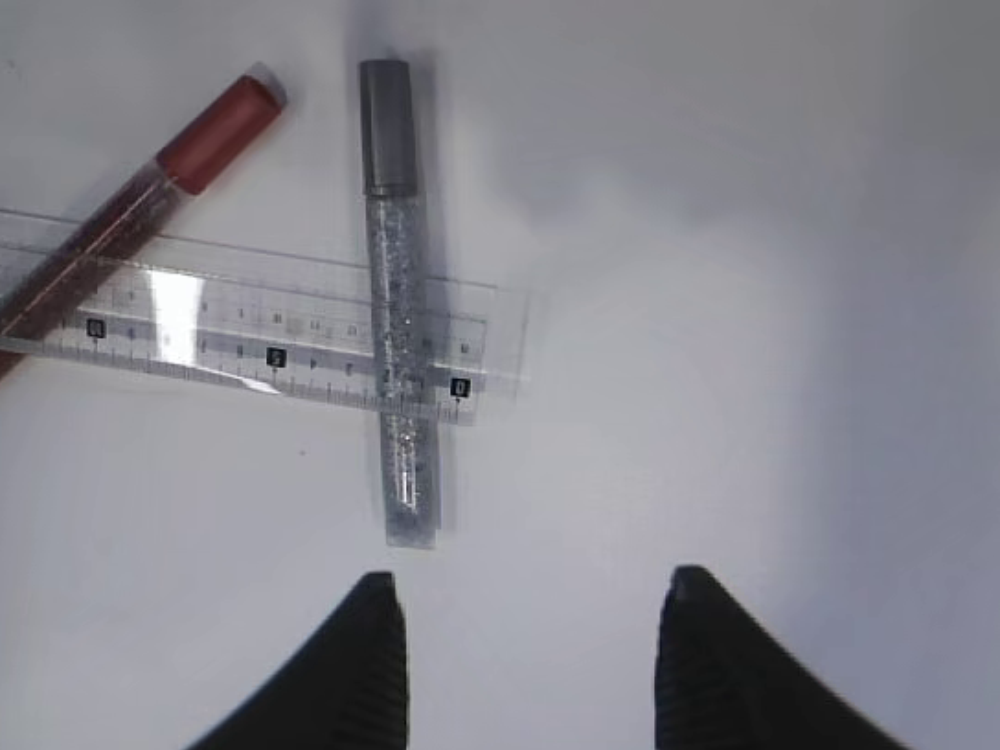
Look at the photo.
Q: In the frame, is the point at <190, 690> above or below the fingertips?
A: below
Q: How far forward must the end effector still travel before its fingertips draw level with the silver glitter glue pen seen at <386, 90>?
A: approximately 137 mm
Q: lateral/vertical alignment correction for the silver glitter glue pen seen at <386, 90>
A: left by 32 mm, then up by 52 mm
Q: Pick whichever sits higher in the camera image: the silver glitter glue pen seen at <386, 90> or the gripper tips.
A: the silver glitter glue pen seen at <386, 90>
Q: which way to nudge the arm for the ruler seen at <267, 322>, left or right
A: left
